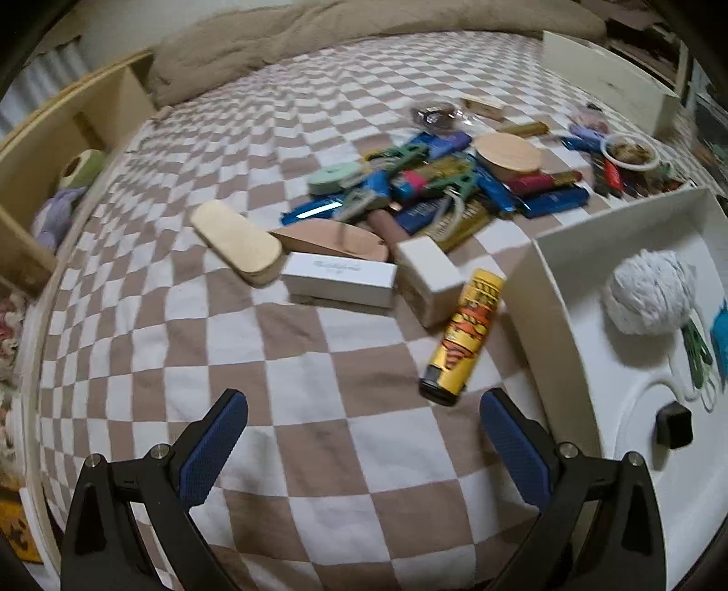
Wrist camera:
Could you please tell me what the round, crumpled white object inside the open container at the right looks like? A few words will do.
A crumpled white ball

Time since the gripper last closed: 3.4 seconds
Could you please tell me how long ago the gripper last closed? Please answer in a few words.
3.4 seconds ago

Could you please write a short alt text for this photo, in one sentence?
A two-fingered gripper reaches over a checkered cloth scattered with small colorful objects.

How far is the spot at <373, 348> from where the picture was taken? Reply in plain English.
Estimated at 14.8 centimetres.

How far away does the yellow-and-black cylindrical tube at pixel <463, 338> sit from the point where this was shot? Reply in plain English.
It's about 13.3 centimetres away.

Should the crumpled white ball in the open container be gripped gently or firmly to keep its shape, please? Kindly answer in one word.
Gently

Estimate the distance from the camera to the white cardboard tray at pixel <560, 318>. Reply in plain English.
I'd estimate 8.3 centimetres.

Tell me the distance from the viewpoint to the spot at <303, 419>. Reply in plain English.
Roughly 13.1 centimetres.

